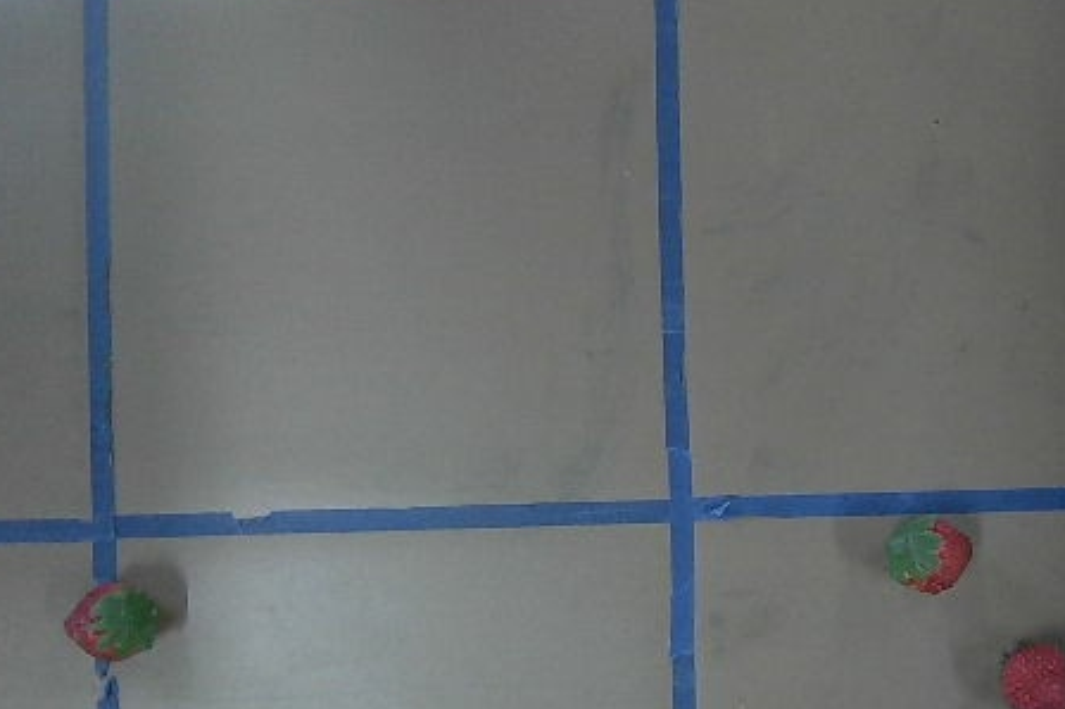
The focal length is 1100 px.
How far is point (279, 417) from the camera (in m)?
0.464
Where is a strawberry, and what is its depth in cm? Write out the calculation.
Position in the image: (925, 548)
Edge pixels: (891, 536), (961, 571)
Size in the image = √((961 - 891)² + (571 - 536)²) = 78 px
Actual size ≈ 3.1 cm
Depth = focal length × actual size / size in the image = 1100 × 3.1 / 78 = 43.7 cm
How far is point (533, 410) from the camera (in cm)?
46.6
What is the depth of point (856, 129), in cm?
46.7
